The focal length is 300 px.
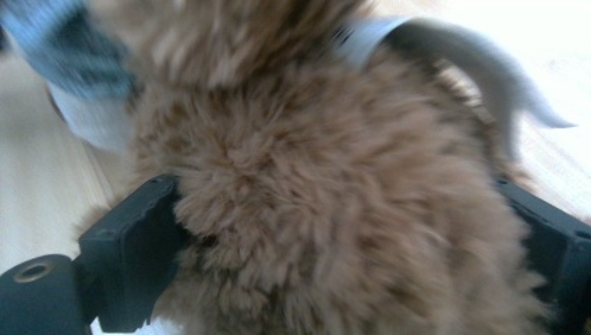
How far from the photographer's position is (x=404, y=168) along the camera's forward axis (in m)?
0.08

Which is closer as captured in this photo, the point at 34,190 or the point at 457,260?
the point at 457,260

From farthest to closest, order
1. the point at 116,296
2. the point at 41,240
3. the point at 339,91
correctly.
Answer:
the point at 41,240, the point at 339,91, the point at 116,296

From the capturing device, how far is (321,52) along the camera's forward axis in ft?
0.28

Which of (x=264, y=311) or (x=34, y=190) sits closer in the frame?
(x=264, y=311)

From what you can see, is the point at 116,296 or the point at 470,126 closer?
the point at 116,296

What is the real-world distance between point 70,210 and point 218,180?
0.17 metres

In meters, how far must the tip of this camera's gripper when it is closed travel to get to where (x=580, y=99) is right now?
0.20

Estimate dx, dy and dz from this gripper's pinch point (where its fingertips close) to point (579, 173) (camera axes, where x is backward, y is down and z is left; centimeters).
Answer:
(-5.5, -0.3, -14.9)

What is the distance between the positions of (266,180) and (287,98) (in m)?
0.02

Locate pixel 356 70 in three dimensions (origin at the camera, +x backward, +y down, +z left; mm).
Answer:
(-85, -27, -17)

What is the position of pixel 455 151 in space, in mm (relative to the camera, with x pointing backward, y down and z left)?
(-81, -4, -43)

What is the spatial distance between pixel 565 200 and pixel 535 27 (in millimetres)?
152

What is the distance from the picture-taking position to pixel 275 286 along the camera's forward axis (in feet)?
0.24

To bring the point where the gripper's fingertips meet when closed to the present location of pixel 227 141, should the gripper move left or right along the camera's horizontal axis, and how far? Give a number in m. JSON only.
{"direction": "left", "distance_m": 0.028}

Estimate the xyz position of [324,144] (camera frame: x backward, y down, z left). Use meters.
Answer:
(-0.079, -0.006, -0.008)

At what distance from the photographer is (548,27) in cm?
23.2

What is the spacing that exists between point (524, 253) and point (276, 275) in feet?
0.19

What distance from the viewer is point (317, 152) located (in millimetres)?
79

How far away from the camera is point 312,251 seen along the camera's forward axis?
0.07m

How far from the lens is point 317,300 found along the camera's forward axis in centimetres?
7.1

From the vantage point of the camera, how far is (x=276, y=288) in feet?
0.24

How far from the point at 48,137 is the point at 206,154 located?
226 mm

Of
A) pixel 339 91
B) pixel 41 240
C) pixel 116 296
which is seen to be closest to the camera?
pixel 116 296

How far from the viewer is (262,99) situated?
86mm

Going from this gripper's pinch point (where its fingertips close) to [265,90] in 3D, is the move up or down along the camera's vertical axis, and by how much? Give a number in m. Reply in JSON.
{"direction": "up", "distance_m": 0.028}

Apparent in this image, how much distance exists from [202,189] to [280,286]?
3.3 cm
